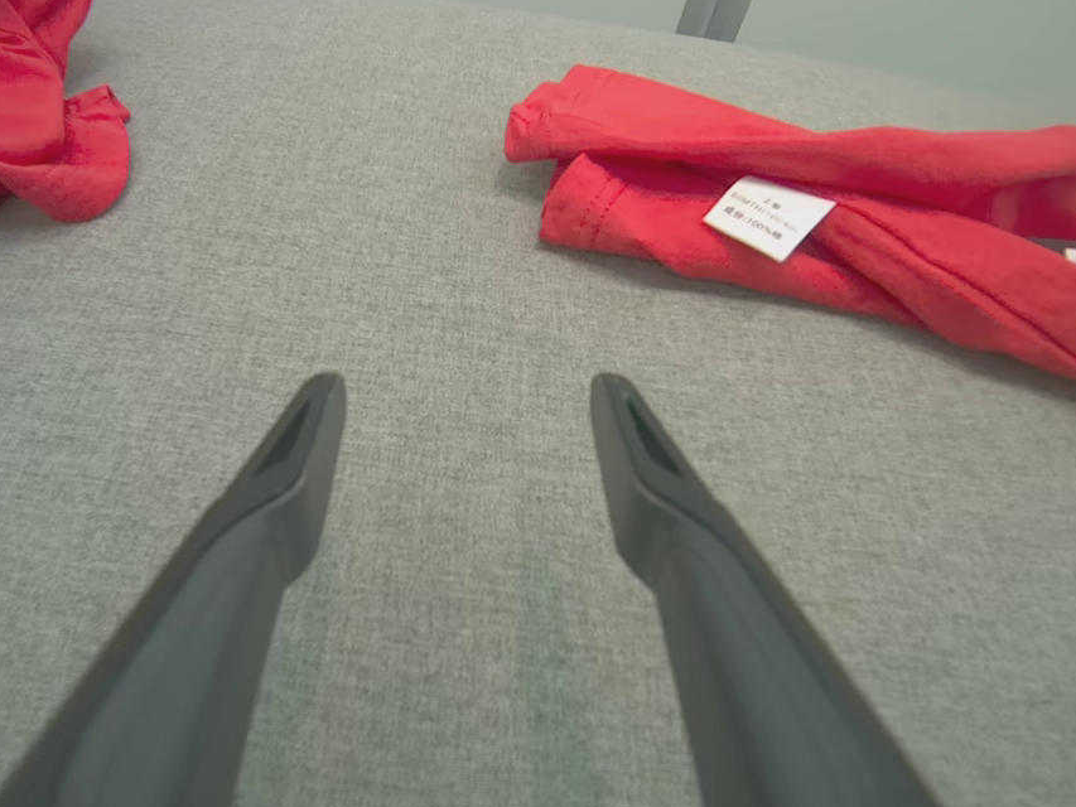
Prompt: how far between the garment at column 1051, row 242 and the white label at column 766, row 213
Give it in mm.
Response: 91

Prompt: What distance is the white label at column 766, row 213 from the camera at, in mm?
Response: 177

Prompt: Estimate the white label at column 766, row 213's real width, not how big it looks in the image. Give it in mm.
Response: 25

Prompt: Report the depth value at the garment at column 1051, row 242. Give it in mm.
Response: 179

